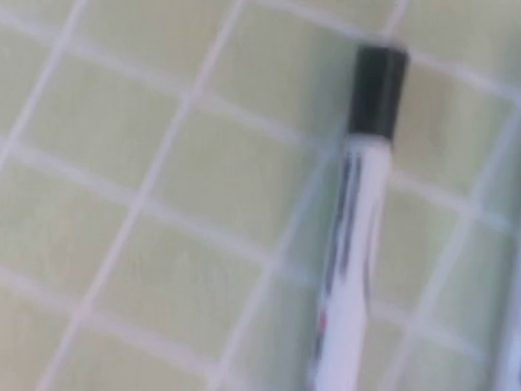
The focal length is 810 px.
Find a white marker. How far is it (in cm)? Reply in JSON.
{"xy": [351, 252], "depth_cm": 25.0}
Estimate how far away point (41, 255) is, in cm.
26.2
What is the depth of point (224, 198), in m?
0.258
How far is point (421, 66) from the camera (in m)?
0.256
